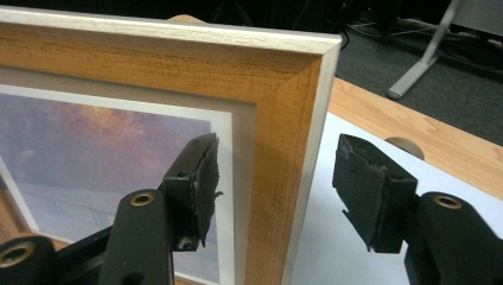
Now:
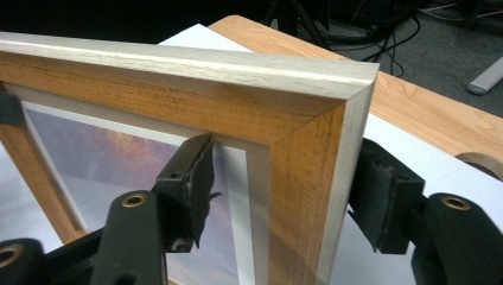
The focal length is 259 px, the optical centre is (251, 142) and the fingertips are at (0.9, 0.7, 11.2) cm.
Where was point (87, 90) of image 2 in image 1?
[65, 62]
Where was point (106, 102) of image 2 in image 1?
[87, 74]
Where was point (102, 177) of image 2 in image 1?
[68, 160]
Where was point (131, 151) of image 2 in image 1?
[109, 126]
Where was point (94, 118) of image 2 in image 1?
[66, 93]
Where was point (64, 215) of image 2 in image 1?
[6, 214]
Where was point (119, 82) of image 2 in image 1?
[108, 51]
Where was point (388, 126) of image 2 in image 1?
[332, 116]
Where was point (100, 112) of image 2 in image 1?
[75, 86]
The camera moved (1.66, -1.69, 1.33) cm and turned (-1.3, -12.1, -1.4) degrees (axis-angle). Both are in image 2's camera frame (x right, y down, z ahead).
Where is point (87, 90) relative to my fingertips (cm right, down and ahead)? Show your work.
Same point in image 1: (65, 62)
Lens distortion: small
Corrected for the turn = (65, 62) rotated by (1.3, 12.1, 1.4) degrees = (139, 62)
Shift in x = 139 - 87 = 52 px
Pixels from centre = 139 - 251 = -112 px
Depth = (focal length * move right - pixels from centre * move ahead) / shift = (259 * 1.66 - (-112) * 1.33) / 52 = (429.94 - (-148.96)) / 52 = 578.9 / 52 = 11.1 cm
Right of the camera = (x - centre x) * depth / focal length = (87 - 251) * 11.1 / 259 = -7.0 cm
Down from the camera = (y - centre y) * depth / focal length = (90 - 142) * 11.1 / 259 = -2.2 cm
From the fingertips = (right, down, depth) - fingertips = (-7.0, -2.2, 11.1) - (0.9, 0.7, 11.2) = (-7.9, -2.9, -0.1) cm
Would the fingertips close on that exact spot? no
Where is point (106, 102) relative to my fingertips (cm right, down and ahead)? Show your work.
Same point in image 1: (87, 74)
Lens distortion: small
Corrected for the turn = (87, 74) rotated by (1.3, 12.1, 1.4) degrees = (156, 72)
Shift in x = 156 - 106 = 50 px
Pixels from centre = 156 - 251 = -95 px
Depth = (focal length * move right - pixels from centre * move ahead) / shift = (259 * 1.66 - (-95) * 1.33) / 50 = (429.94 - (-126.35)) / 50 = 556.29 / 50 = 11.1 cm
Right of the camera = (x - centre x) * depth / focal length = (106 - 251) * 11.1 / 259 = -6.2 cm
Down from the camera = (y - centre y) * depth / focal length = (102 - 142) * 11.1 / 259 = -1.7 cm
From the fingertips = (right, down, depth) - fingertips = (-6.2, -1.7, 11.1) - (0.9, 0.7, 11.2) = (-7.1, -2.4, -0.1) cm
Would the fingertips close on that exact spot? no
